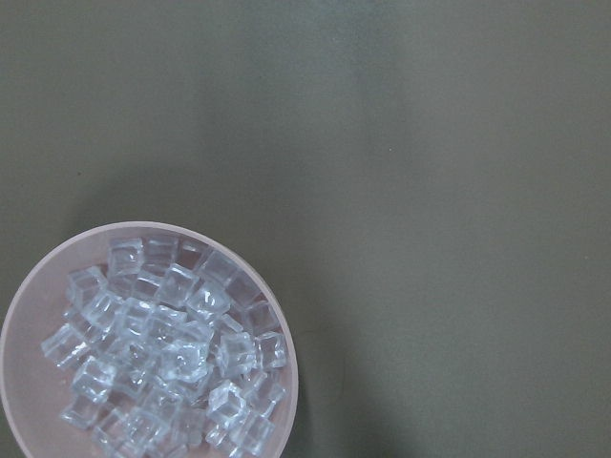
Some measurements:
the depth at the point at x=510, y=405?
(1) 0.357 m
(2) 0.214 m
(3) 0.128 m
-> (1)
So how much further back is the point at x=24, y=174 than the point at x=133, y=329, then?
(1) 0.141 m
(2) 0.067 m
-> (2)
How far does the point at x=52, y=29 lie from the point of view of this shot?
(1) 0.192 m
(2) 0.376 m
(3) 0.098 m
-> (2)
